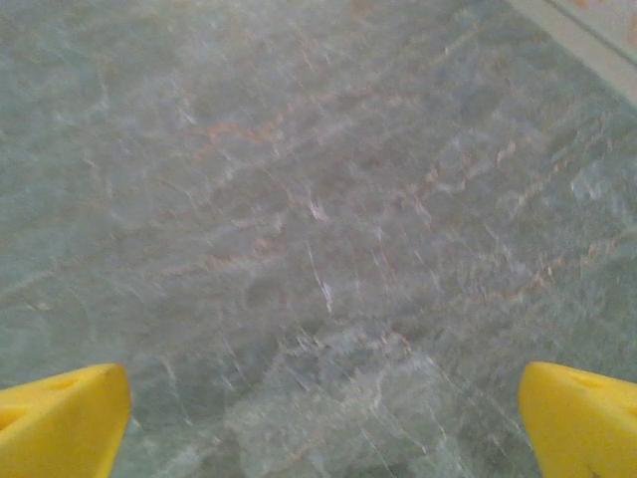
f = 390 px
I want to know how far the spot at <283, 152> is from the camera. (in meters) Roughly 0.196 m.
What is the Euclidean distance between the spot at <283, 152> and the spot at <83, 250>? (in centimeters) The distance is about 10.2 cm.
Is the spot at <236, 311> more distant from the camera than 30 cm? no
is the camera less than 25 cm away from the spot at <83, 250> yes
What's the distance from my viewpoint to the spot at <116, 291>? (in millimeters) Somewhere near 158 mm.
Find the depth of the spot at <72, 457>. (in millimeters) It's about 74 mm away.
